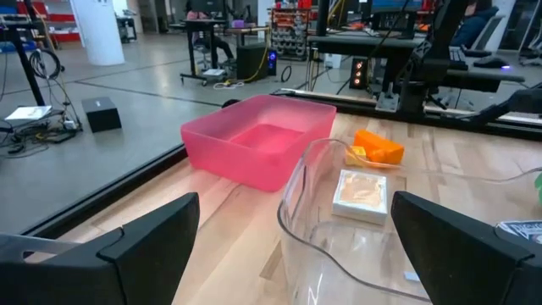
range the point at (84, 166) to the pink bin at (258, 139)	2.1m
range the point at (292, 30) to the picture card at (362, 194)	4.9m
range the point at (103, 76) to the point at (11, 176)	2.9m
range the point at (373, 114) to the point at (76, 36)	6.3m
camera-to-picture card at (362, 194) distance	0.4m
